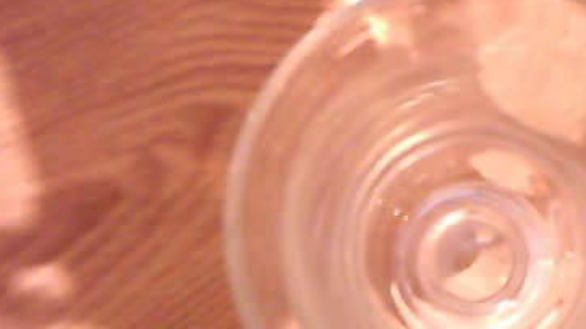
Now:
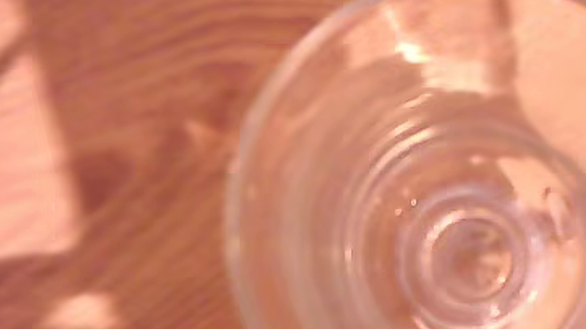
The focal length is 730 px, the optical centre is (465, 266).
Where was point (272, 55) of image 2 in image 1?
[249, 98]
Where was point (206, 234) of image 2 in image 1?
[186, 255]
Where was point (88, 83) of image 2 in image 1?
[82, 120]
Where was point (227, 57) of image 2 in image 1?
[208, 99]
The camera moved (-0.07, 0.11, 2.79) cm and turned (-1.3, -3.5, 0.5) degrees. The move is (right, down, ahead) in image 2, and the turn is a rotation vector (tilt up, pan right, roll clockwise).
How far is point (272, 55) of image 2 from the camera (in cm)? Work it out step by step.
In image 1: (249, 98)
Lens distortion: small
With the camera's turn undone = (249, 98) rotated by (1.3, 3.5, -0.5) degrees = (294, 85)
Parallax in y = 85 − 55 = 30 px
Pixels from centre = 85 − 266 = -181 px
Depth = (focal length × move down − pixels from centre × move ahead) ÷ parallax = (730 × 0.11 − (-181) × 2.79) ÷ 30 = (80.3 − (-504.99)) ÷ 30 = 585.29 ÷ 30 = 19.5 cm
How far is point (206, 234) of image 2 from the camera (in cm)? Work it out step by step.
In image 1: (186, 255)
Lens distortion: small
With the camera's turn undone = (186, 255) rotated by (1.3, 3.5, -0.5) degrees = (236, 241)
Parallax in x = 236 − 206 = 30 px
Pixels from centre = 236 − 465 = -229 px
Depth = (focal length × move right − pixels from centre × move ahead) ÷ parallax = (730 × (-0.07) − (-229) × 2.79) ÷ 30 = (-51.1 − (-638.91)) ÷ 30 = 587.81 ÷ 30 = 19.6 cm
